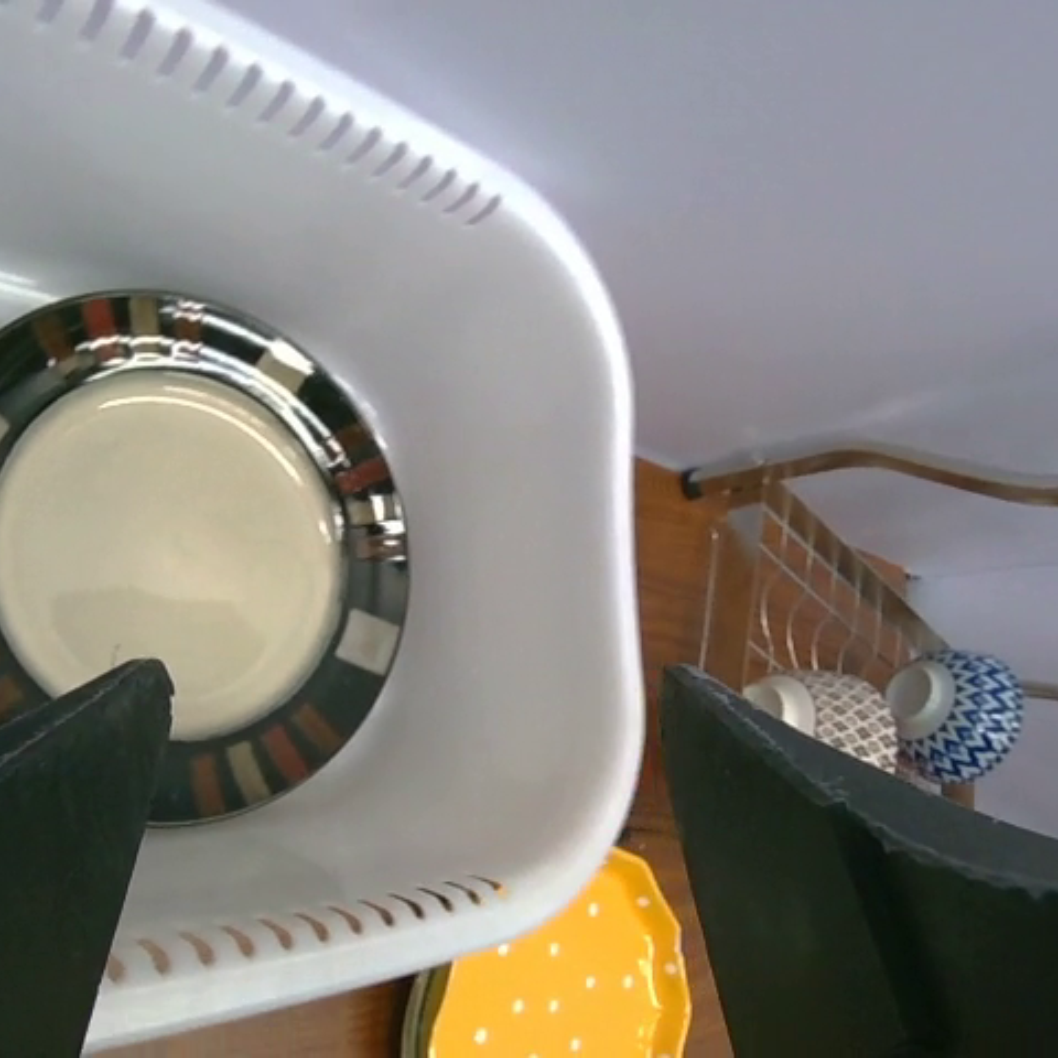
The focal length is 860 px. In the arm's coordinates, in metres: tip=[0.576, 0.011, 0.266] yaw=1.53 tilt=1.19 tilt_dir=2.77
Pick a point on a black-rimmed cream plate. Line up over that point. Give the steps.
Black-rimmed cream plate: at (148, 556)
Where the gripper would land: (32, 708)
Error right in the image ≈ 0.040 m
Error up in the image ≈ 0.065 m
Image right, in the arm's axes = (cos(yaw), sin(yaw)) = (cos(1.53), sin(1.53)) = (0.041, 0.999)
Image up, in the arm's axes = (-sin(yaw), cos(yaw)) = (-0.999, 0.041)
Move = error right × image right + error up × image up = 0.040 × (0.041, 0.999) + 0.065 × (-0.999, 0.041) = (-0.063, 0.043) m
Goal = tip + move = (0.576, 0.011) + (-0.063, 0.043) = (0.513, 0.054) m
Length of the move = √((-0.063)² + 0.043²) = 0.076 m
Lined up to begin with (within 0.02 m)? 0.076 ≥ 0.02, so no
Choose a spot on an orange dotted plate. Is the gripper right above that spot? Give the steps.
Orange dotted plate: at (589, 981)
Where the gripper would land: (32, 708)
Error right in the image ≈ 0.303 m
Error up in the image ≈ -0.144 m
Image right, in the arm's axes = (cos(yaw), sin(yaw)) = (cos(1.53), sin(1.53)) = (0.041, 0.999)
Image up, in the arm's axes = (-sin(yaw), cos(yaw)) = (-0.999, 0.041)
Move = error right × image right + error up × image up = 0.303 × (0.041, 0.999) + (-0.144) × (-0.999, 0.041) = (0.156, 0.297) m
Goal = tip + move = (0.576, 0.011) + (0.156, 0.297) = (0.732, 0.308) m
Length of the move = √(0.156² + 0.297²) = 0.335 m
Lined up (within 0.02 m)? 0.335 ≥ 0.02, so no
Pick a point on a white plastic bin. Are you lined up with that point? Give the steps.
White plastic bin: at (512, 441)
Where the gripper would land: (32, 708)
Error right in the image ≈ 0.178 m
Error up in the image ≈ 0.126 m
Image right, in the arm's axes = (cos(yaw), sin(yaw)) = (cos(1.53), sin(1.53)) = (0.041, 0.999)
Image up, in the arm's axes = (-sin(yaw), cos(yaw)) = (-0.999, 0.041)
Move = error right × image right + error up × image up = 0.178 × (0.041, 0.999) + 0.126 × (-0.999, 0.041) = (-0.119, 0.183) m
Goal = tip + move = (0.576, 0.011) + (-0.119, 0.183) = (0.457, 0.194) m
Length of the move = √((-0.119)² + 0.183²) = 0.218 m
Lined up (within 0.02 m)? 0.218 ≥ 0.02, so no
